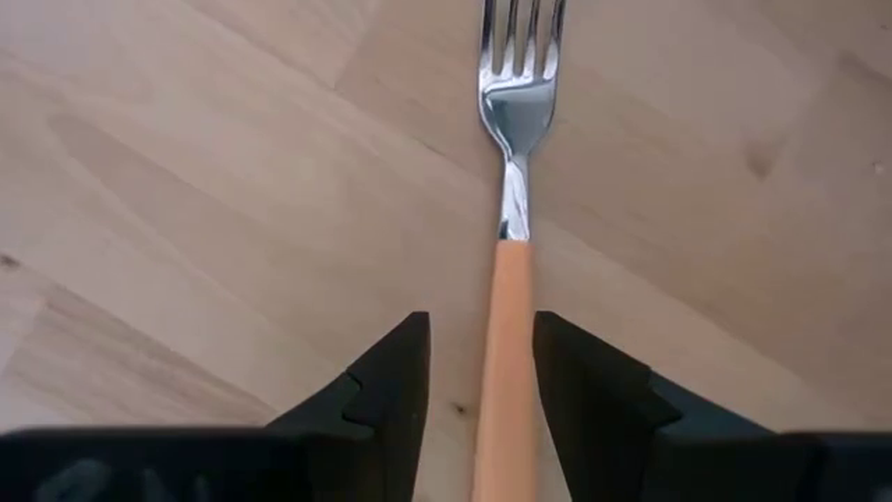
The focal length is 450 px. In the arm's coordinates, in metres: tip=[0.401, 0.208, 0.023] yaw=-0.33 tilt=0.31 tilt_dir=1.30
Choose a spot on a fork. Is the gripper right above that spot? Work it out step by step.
Fork: pixel (509, 321)
Where the gripper would land: (479, 302)
Gap right in the image ≈ 0.008 m
Gap up in the image ≈ -0.005 m
Image right, in the arm's axes = (cos(yaw), sin(yaw)) = (cos(-0.33), sin(-0.33)) = (0.946, -0.324)
Image up, in the arm's axes = (-sin(yaw), cos(yaw)) = (0.324, 0.946)
Move = gap right * image right + gap up * image up = 0.008 * (0.946, -0.324) + (-0.005) * (0.324, 0.946) = (0.006, -0.007) m
Target = tip + move = (0.401, 0.208) + (0.006, -0.007) = (0.407, 0.201) m
Distance to move = sqrt(0.006^2 + (-0.007)^2) = 0.009 m
Lined up (within 0.02 m)? 0.009 < 0.02, so yes
